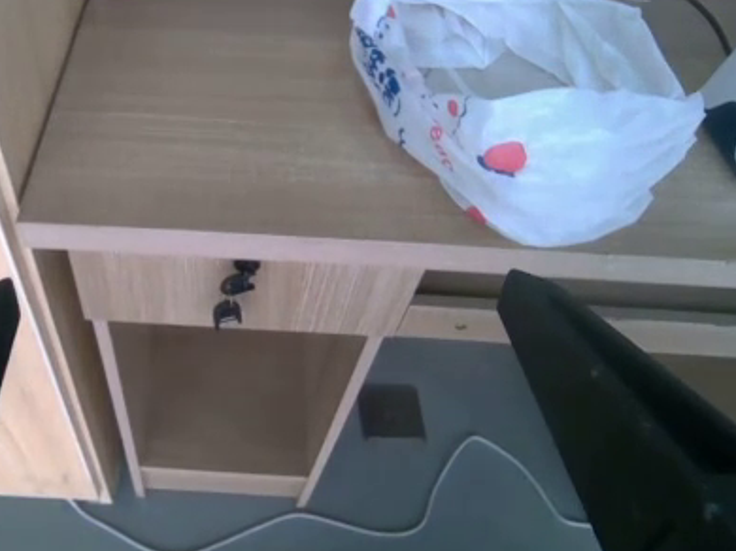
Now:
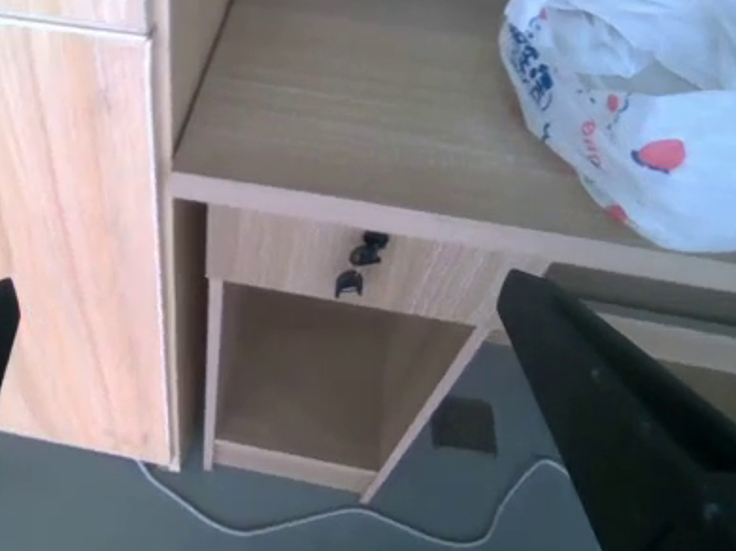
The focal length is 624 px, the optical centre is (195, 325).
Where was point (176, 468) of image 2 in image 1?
[107, 500]
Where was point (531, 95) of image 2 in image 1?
[383, 100]
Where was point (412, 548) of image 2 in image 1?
[352, 545]
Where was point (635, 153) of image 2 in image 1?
[480, 158]
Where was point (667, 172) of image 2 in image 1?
[512, 175]
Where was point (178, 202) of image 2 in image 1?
[37, 252]
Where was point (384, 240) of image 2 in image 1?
[254, 267]
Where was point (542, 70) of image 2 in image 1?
[389, 75]
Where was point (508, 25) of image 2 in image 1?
[355, 28]
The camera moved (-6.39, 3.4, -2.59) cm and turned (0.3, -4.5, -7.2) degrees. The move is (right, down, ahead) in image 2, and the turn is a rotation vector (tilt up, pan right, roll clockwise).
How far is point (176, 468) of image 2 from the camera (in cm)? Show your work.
Same point in image 1: (107, 500)
Lens distortion: small
Corrected for the turn = (107, 500) rotated by (-0.3, 4.5, 7.2) degrees = (135, 493)
Disparity in x = 135 - 176 = -41 px
Pixels from centre = 135 - 195 = -60 px
Depth = (focal length · move right - pixels from centre · move ahead) / disparity = (624 · (-6.39) - (-60) · (-2.59)) / (-41) = (-3987.36 - 155.4) / (-41) = -4142.76 / (-41) = 101.0 cm
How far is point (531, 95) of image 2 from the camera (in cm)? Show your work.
Same point in image 1: (383, 100)
Lens distortion: small
Corrected for the turn = (383, 100) rotated by (-0.3, 4.5, 7.2) degrees = (465, 126)
Disparity in x = 465 - 531 = -66 px
Pixels from centre = 465 - 195 = 270 px
Depth = (focal length · move right - pixels from centre · move ahead) / disparity = (624 · (-6.39) - 270 · (-2.59)) / (-66) = (-3987.36 - (-699.3)) / (-66) = -3288.06 / (-66) = 49.8 cm
